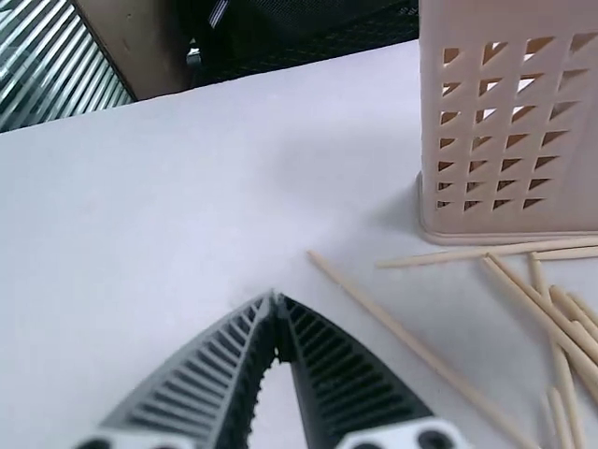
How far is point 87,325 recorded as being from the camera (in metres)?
0.292

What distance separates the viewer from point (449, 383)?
0.215m

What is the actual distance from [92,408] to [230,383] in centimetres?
20.6

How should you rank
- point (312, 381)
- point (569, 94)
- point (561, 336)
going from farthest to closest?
point (561, 336), point (569, 94), point (312, 381)

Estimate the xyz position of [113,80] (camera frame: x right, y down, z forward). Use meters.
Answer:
(-0.428, -0.333, 0.974)

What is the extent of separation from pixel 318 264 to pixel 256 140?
0.156 meters

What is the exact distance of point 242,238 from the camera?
0.312 meters

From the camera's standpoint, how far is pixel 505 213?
248mm

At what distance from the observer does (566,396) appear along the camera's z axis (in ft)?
0.653

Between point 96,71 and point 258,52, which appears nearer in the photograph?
point 258,52

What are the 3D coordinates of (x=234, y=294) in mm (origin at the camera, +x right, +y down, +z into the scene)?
(-43, 45, 281)

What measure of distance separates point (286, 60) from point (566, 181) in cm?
58.2

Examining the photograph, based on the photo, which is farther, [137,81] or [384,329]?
[137,81]

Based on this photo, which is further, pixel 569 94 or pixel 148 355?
pixel 148 355

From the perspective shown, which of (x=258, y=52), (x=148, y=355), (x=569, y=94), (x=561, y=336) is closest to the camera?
(x=569, y=94)

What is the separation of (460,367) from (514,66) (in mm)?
146

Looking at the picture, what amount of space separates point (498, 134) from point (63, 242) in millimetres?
335

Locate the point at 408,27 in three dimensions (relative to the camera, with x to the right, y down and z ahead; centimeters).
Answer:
(17.2, -31.3, 67.0)

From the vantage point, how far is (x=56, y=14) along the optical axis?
0.812m

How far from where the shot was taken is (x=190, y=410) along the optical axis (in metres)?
0.084

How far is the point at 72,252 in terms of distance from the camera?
0.344m

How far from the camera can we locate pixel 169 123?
0.439 metres

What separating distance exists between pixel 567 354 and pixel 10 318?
0.362 metres
